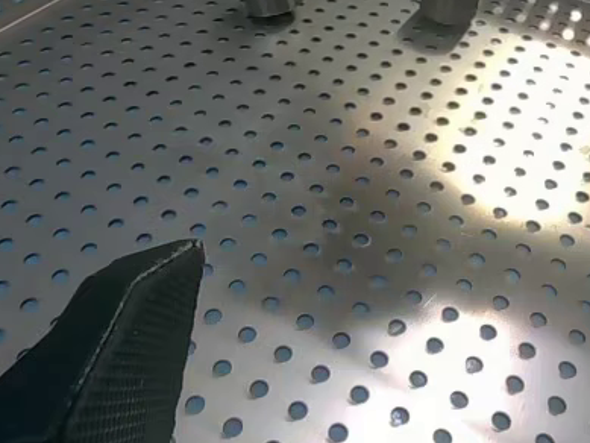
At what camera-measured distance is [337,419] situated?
0.623 ft

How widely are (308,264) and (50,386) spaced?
0.167m

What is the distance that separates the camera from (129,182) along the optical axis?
25.6cm

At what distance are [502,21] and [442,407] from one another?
0.252 meters

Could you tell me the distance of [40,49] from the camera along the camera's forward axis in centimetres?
31.9

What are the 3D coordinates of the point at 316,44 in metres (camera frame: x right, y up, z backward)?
(0.012, 0.099, -0.329)

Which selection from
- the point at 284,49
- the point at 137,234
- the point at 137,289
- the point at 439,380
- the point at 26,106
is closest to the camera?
the point at 137,289

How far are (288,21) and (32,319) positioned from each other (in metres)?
0.217

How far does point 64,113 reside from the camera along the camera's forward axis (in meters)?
0.286

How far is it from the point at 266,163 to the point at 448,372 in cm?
12.0

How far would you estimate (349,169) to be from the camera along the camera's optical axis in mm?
263

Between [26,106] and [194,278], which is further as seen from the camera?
[26,106]

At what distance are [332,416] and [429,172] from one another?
0.401ft

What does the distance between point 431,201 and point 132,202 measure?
125mm

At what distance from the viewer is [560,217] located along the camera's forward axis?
24.6cm

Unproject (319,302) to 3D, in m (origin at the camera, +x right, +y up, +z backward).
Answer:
(0.009, -0.030, -0.217)

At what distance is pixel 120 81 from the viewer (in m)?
0.302

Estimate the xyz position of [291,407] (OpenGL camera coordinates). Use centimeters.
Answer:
(-0.1, -6.0, -19.4)

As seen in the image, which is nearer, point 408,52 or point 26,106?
point 26,106

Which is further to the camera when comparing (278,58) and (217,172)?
(278,58)

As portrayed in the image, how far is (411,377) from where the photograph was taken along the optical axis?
200 mm

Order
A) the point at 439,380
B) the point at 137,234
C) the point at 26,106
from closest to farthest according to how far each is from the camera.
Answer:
1. the point at 439,380
2. the point at 137,234
3. the point at 26,106

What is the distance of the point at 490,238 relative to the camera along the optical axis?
240 mm
